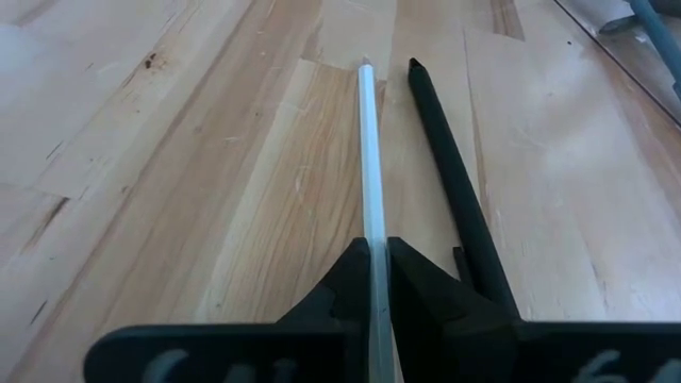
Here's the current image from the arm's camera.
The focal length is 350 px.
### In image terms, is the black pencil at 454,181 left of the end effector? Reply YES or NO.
NO.

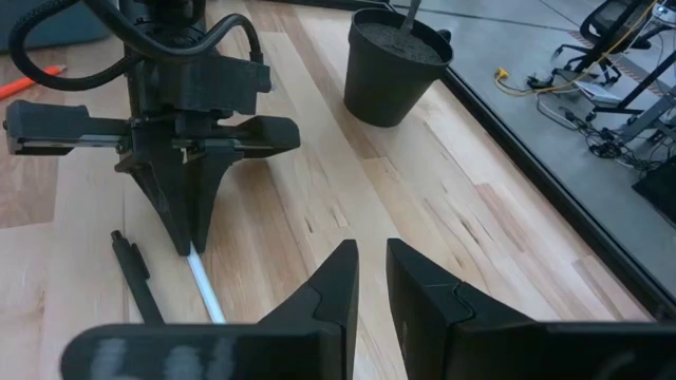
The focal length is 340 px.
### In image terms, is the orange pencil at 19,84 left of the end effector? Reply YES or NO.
YES.

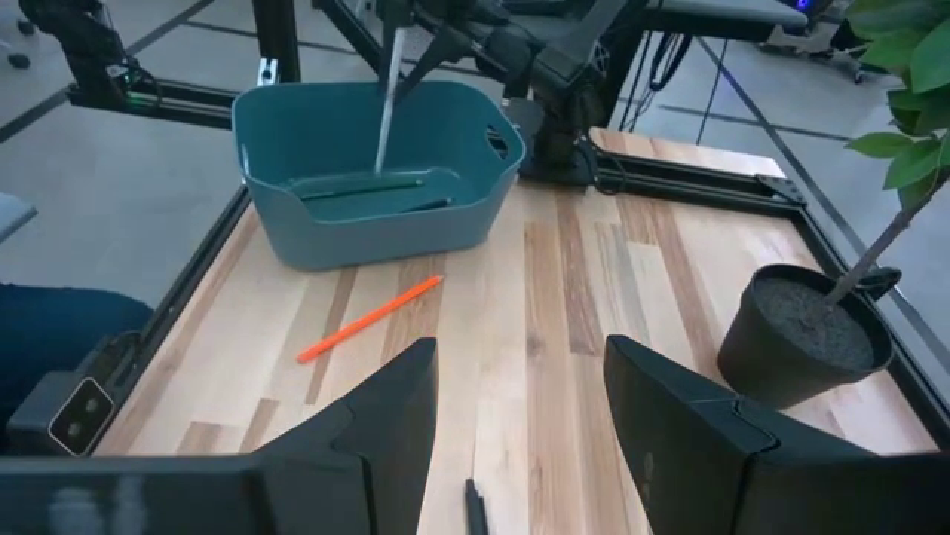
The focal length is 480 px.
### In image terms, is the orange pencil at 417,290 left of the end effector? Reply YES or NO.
YES.

